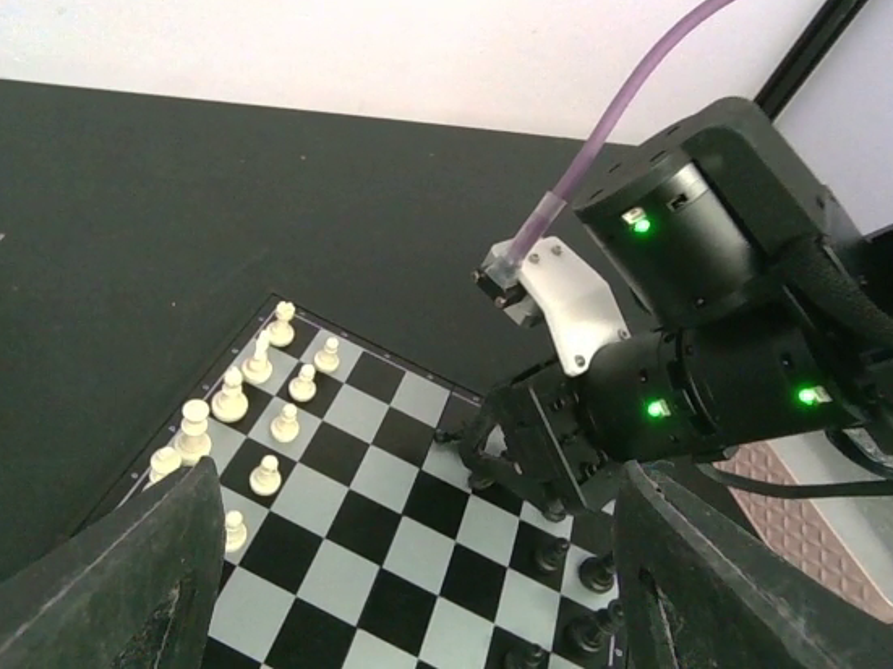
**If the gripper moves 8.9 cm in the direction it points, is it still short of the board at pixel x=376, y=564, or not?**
Yes.

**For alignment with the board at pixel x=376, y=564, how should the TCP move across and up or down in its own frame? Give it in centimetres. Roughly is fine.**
2 cm left and 20 cm down.

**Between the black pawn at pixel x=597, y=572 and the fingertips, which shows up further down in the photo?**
The black pawn at pixel x=597, y=572.

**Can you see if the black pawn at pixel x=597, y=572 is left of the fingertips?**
No.

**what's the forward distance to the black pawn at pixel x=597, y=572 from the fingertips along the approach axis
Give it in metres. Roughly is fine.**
Around 0.17 m.

